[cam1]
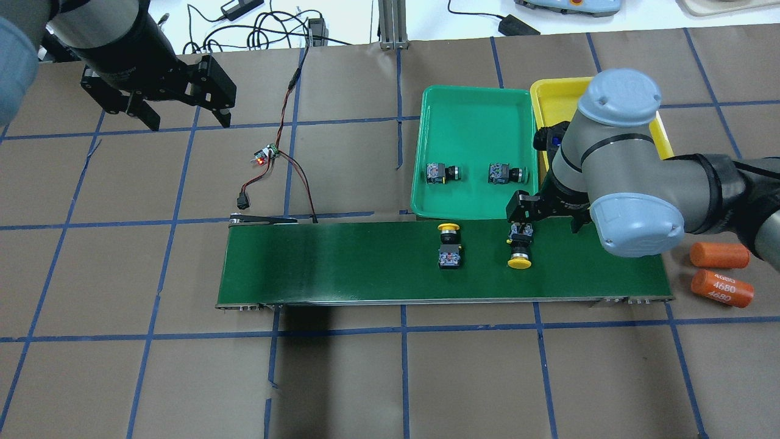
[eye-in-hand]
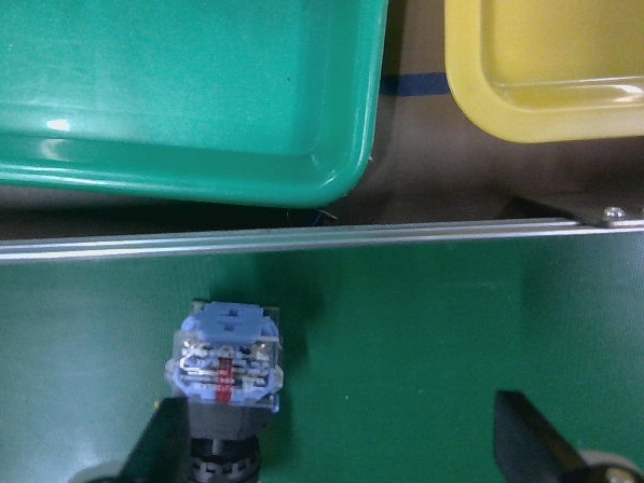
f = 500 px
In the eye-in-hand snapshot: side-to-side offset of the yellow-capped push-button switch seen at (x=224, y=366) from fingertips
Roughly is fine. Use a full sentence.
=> The left/right gap between the gripper fingers and the yellow-capped push-button switch seen at (x=224, y=366) measures 4 cm left.
